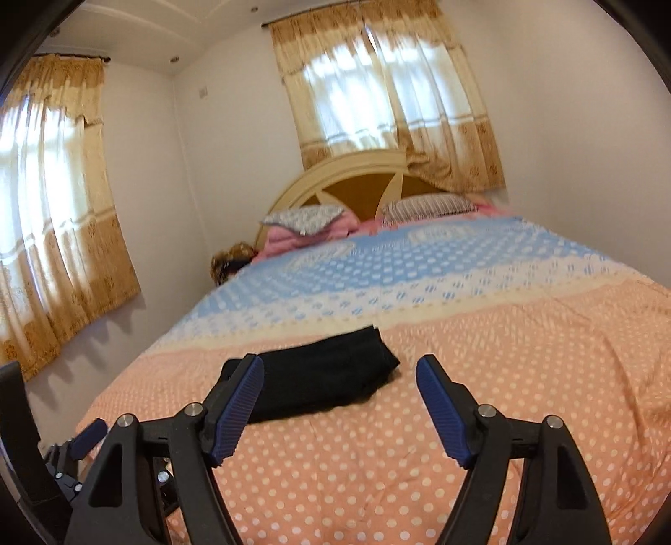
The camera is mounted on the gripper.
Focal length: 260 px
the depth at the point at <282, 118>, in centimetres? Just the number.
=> 168.6
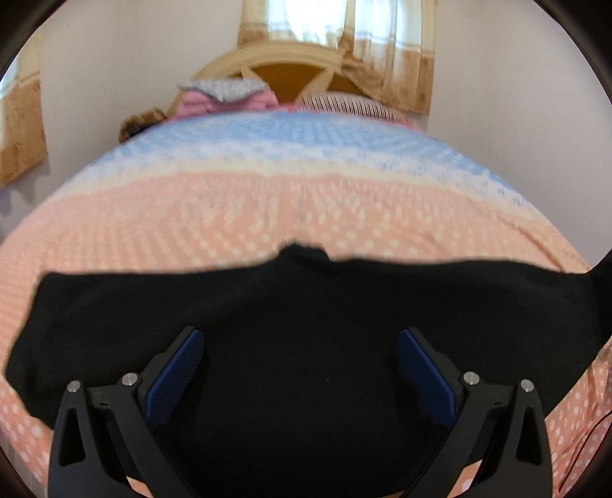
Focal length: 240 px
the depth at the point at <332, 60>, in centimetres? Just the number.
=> 119.3
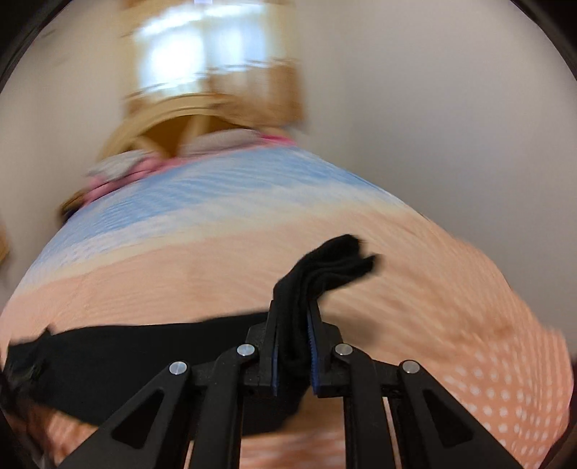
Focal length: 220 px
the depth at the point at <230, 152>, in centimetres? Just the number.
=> 124.8
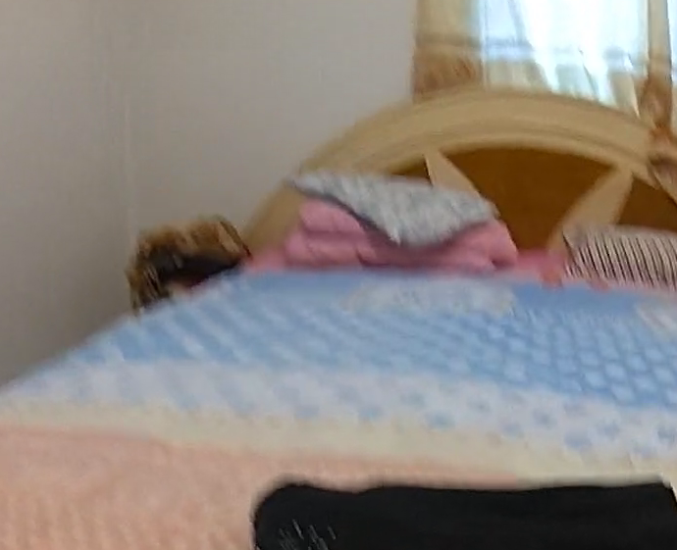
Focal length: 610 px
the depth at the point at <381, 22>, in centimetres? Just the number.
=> 192.6
